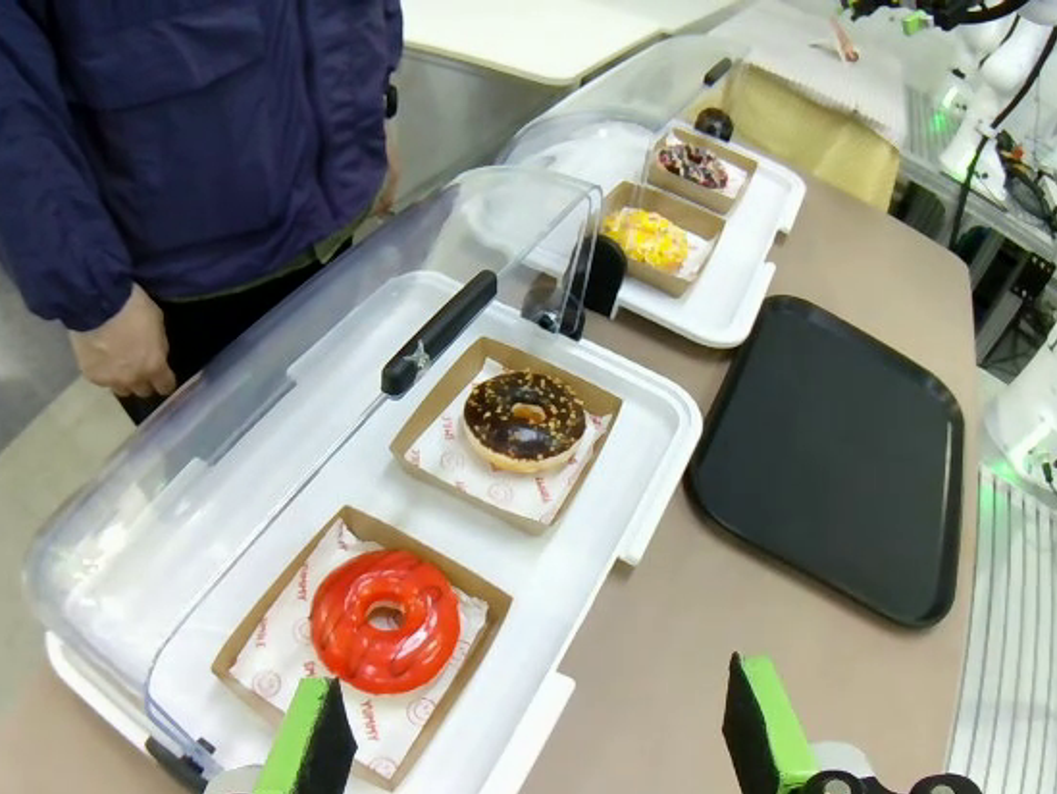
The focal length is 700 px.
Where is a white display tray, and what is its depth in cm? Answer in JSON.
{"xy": [717, 313], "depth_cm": 66.2}
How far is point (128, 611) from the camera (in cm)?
42.4
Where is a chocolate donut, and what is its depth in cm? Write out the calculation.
Position in the image: (524, 419)
Endpoints: (464, 423), (584, 423)
Size in the image = 584 - 464 = 120 px
True size ~ 9.1 cm
Depth = focal length * true size / size in the image = 700 * 9.1 / 120 = 53.1 cm
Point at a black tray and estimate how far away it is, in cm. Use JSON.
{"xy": [826, 461], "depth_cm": 57.4}
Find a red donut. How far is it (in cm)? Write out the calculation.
Position in the image: (378, 660)
Endpoints: (310, 622), (459, 622)
Size in the image = 459 - 310 = 149 px
True size ~ 8.8 cm
Depth = focal length * true size / size in the image = 700 * 8.8 / 149 = 41.3 cm
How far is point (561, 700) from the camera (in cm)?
39.9
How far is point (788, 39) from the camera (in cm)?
117.1
